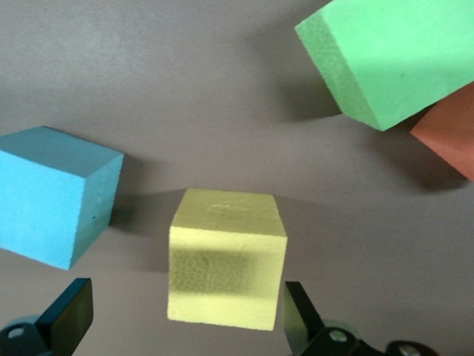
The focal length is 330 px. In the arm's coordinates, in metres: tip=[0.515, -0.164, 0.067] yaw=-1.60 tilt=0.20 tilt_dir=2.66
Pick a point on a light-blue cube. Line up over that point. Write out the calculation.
Light-blue cube: pixel (38, 192)
Going straight down, the gripper lands at: (190, 286)
Error right in the picture ≈ -0.081 m
Error up in the picture ≈ 0.051 m
Picture right, in the arm's axes = (cos(yaw), sin(yaw)) = (cos(-1.60), sin(-1.60)) = (-0.029, -1.000)
Picture up, in the arm's axes = (-sin(yaw), cos(yaw)) = (1.000, -0.029)
Move = error right × picture right + error up × picture up = -0.081 × (-0.029, -1.000) + 0.051 × (1.000, -0.029) = (0.053, 0.080) m
New position = tip + move = (0.515, -0.164) + (0.053, 0.080) = (0.568, -0.084) m
Distance to move = √(0.053² + 0.080²) = 0.096 m
Lined up already (within 0.02 m)? 0.096 ≥ 0.02, so no
